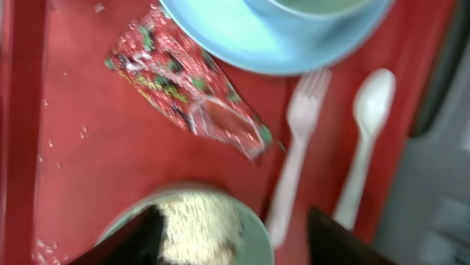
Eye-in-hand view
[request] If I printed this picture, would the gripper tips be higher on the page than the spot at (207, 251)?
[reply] Yes.
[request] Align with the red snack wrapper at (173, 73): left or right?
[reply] It's left for the red snack wrapper at (173, 73).
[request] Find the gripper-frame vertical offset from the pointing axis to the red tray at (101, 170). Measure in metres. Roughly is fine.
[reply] For the arm to point straight at the red tray at (101, 170), its up/down shift in the gripper frame is 0.03 metres down.
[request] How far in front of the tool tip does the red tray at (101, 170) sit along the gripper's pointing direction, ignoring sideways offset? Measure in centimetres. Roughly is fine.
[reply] 7 centimetres from the fingertips.
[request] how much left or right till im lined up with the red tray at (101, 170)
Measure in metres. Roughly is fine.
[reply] It comes to 0.10 metres to the left.
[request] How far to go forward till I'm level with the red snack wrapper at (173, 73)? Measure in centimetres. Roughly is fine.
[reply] I'd say 10 centimetres.
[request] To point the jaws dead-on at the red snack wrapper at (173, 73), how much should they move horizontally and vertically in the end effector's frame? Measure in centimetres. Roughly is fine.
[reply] The gripper should go 4 centimetres to the left and 4 centimetres up.
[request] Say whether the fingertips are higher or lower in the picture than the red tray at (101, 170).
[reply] In the picture, the fingertips appear lower than the red tray at (101, 170).
